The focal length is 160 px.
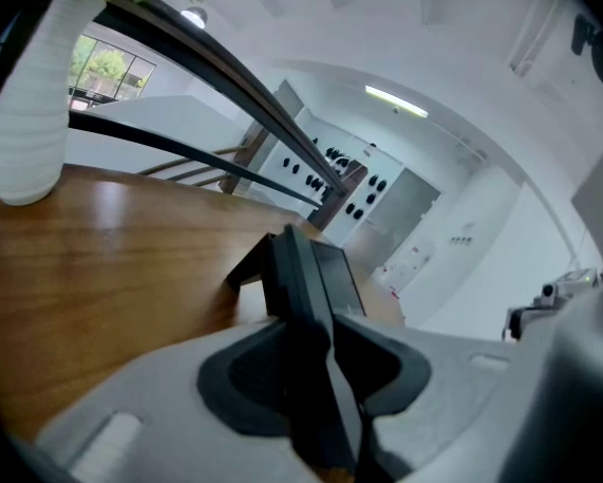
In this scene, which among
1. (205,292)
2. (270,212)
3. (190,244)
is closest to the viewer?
(205,292)

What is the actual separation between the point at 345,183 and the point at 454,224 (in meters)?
2.16

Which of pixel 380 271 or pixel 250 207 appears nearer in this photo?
pixel 250 207

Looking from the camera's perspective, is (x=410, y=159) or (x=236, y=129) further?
(x=410, y=159)

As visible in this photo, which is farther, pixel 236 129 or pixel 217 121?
pixel 236 129

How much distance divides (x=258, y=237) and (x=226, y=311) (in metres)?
0.20

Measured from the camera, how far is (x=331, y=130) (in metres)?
3.60

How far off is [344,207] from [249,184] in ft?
8.18

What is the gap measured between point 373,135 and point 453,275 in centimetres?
332.5

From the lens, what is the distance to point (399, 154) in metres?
2.92

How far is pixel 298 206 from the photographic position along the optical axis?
12.950 ft

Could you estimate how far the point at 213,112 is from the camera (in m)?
1.43

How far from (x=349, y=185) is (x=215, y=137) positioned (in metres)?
1.72

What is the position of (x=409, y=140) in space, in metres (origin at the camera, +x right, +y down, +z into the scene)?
(2.289, -2.181, 2.669)

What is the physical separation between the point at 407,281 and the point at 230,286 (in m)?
2.79

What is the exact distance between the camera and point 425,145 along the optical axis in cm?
252.5

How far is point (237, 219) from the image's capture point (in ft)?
1.09

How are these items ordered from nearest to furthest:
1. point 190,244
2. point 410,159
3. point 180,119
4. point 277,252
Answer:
point 277,252, point 190,244, point 180,119, point 410,159

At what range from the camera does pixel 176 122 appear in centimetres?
117.1

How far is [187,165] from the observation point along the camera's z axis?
5.048 ft

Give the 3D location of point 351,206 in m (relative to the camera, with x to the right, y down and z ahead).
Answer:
(1.152, -0.814, 3.564)

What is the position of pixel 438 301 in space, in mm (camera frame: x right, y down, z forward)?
(1420, 629, 1284)

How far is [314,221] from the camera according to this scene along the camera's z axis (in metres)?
1.36
